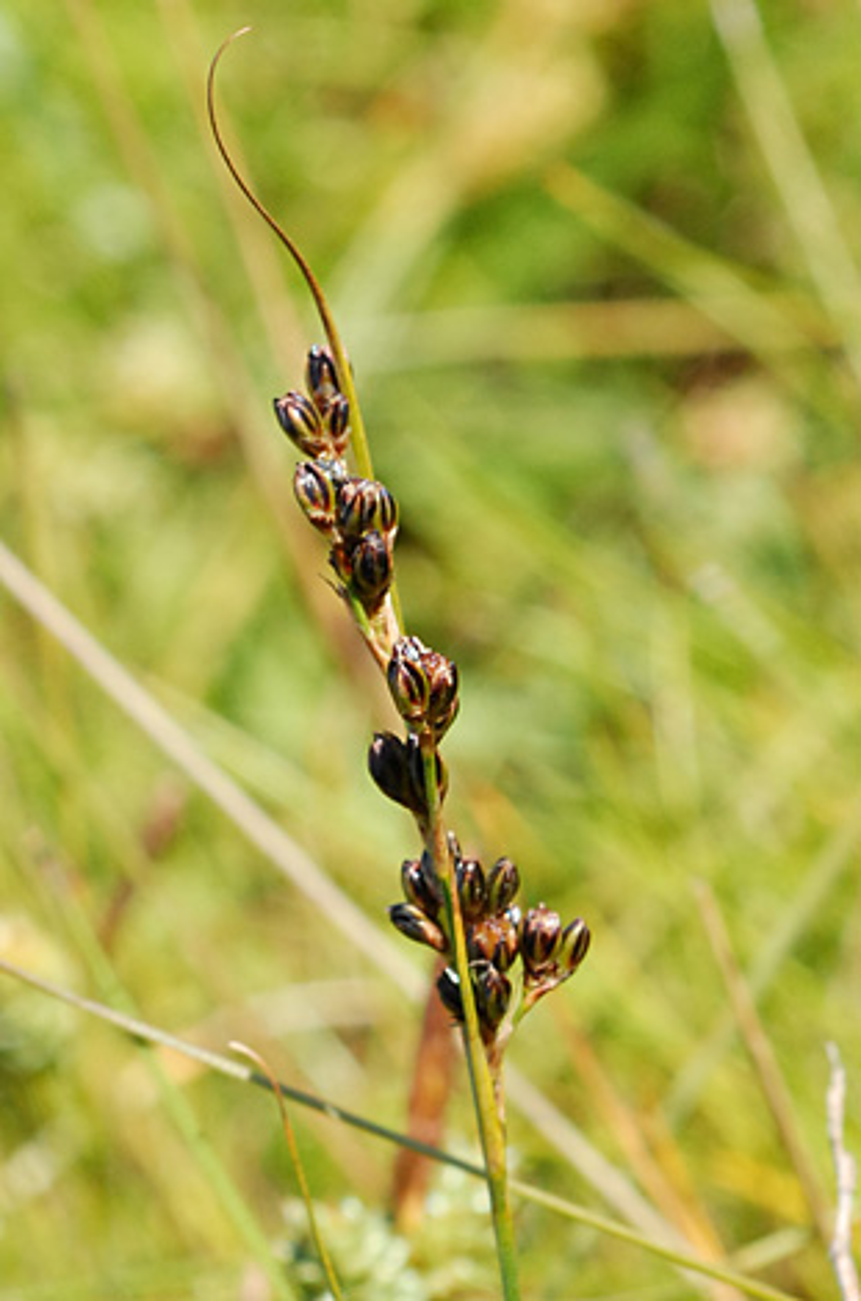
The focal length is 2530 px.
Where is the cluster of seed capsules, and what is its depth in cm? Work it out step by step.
Pixel: (424, 718)
Endpoints: (308, 358), (508, 1022)
Apparent span = √((508 - 308)² + (1022 - 358)²) = 693 px
Physical span ≈ 3.4 cm
Depth = focal length × physical span / apparent span = 2530 × 3.4 / 693 = 12.4 cm
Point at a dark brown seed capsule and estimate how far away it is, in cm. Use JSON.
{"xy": [408, 679], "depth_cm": 12.2}
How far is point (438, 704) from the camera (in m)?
0.123
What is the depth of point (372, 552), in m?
0.122
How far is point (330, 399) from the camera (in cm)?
12.7
